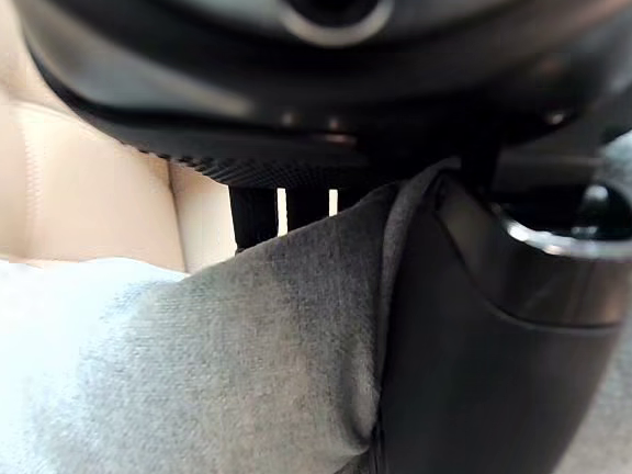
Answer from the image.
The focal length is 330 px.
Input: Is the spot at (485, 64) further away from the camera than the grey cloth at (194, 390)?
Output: no
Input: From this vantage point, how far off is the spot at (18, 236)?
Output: Around 34.6 cm.
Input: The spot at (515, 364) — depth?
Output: The depth is 4.4 cm.
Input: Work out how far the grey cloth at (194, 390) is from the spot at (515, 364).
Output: ~5.8 cm
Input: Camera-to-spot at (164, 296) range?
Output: I'd estimate 7.2 cm.
